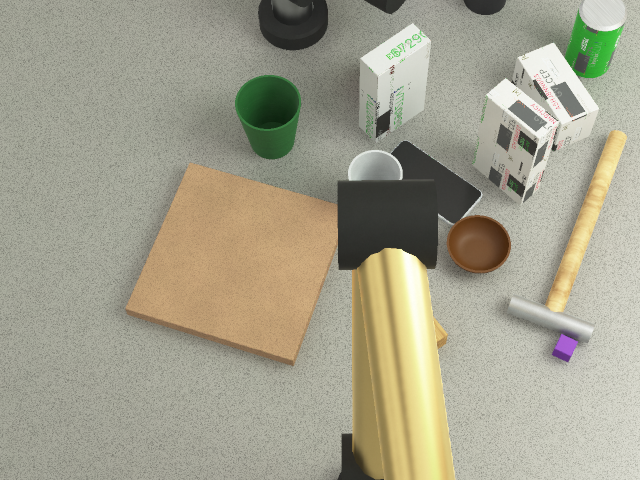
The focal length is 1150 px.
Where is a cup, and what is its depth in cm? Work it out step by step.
Location: (269, 112)
Endpoints: (268, 75), (268, 158)
Apparent size = 158 - 75 = 83 px
True size ≈ 11.6 cm
Depth = focal length · true size / apparent size = 1150 · 11.6 / 83 = 160.7 cm
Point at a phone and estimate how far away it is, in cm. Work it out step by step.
Location: (448, 182)
Endpoints: (390, 152), (469, 211)
Apparent size = √((469 - 390)² + (211 - 152)²) = 99 px
True size ≈ 14.1 cm
Depth = focal length · true size / apparent size = 1150 · 14.1 / 99 = 163.8 cm
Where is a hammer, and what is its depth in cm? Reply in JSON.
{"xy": [574, 254], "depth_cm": 151.3}
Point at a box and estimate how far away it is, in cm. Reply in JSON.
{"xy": [393, 82], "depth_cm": 151.7}
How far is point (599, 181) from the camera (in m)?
1.560
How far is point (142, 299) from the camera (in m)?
1.503
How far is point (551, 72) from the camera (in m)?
1.584
